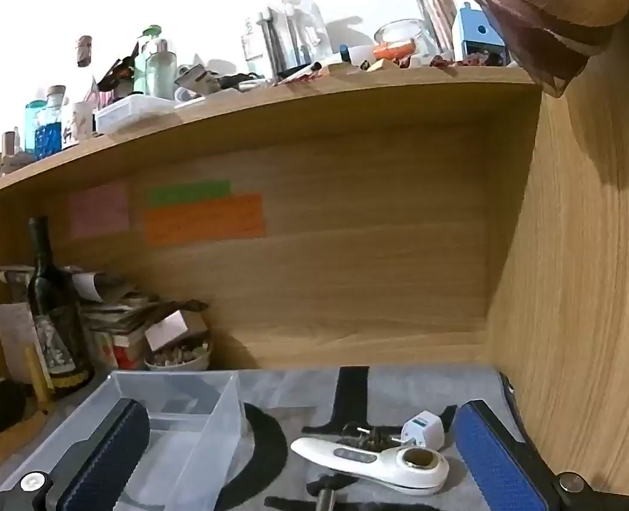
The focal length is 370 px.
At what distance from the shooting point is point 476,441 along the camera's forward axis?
87mm

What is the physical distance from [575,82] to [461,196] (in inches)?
11.42

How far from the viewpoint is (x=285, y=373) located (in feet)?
1.669

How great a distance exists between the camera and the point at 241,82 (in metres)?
0.311

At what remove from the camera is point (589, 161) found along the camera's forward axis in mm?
200

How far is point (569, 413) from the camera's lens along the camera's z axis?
0.225m

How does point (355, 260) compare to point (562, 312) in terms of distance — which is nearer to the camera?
point (562, 312)

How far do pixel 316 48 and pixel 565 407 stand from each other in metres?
0.502

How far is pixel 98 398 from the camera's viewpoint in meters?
0.328

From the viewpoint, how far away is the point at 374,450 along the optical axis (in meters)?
0.313

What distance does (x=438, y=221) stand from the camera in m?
0.494

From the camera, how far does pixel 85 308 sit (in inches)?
18.86

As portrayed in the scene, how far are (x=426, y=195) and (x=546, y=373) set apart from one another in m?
0.290

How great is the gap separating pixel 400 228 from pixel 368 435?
28.7 cm

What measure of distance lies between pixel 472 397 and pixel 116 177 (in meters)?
0.625

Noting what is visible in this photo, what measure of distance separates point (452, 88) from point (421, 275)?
291 millimetres

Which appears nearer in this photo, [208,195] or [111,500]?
[111,500]

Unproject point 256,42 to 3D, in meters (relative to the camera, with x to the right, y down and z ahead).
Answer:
(-0.077, -0.302, 0.447)

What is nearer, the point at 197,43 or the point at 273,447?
the point at 273,447

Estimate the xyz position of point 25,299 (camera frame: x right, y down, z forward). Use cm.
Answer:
(-48.5, 5.6, 47.0)

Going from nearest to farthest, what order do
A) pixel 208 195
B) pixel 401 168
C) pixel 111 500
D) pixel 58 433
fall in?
1. pixel 111 500
2. pixel 58 433
3. pixel 401 168
4. pixel 208 195

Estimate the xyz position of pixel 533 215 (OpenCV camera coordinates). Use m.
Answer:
(0.215, -0.046, 0.315)

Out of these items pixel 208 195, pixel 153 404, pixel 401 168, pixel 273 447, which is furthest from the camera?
pixel 208 195
